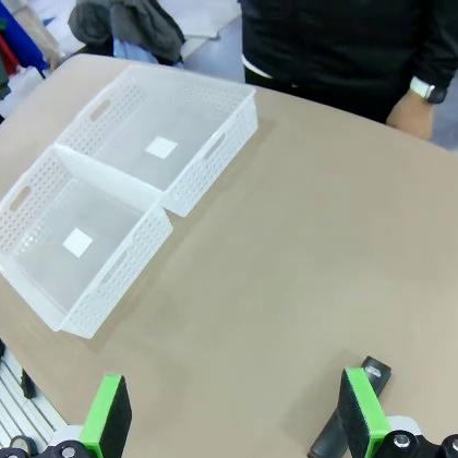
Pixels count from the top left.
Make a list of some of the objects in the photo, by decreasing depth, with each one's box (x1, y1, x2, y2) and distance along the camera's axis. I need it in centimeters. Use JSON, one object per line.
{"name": "dark gray jacket", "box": [69, 0, 184, 63], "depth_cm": 177.7}
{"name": "white plastic basket", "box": [57, 65, 257, 216], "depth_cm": 64.8}
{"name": "wristwatch", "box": [410, 76, 447, 104], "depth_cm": 55.1}

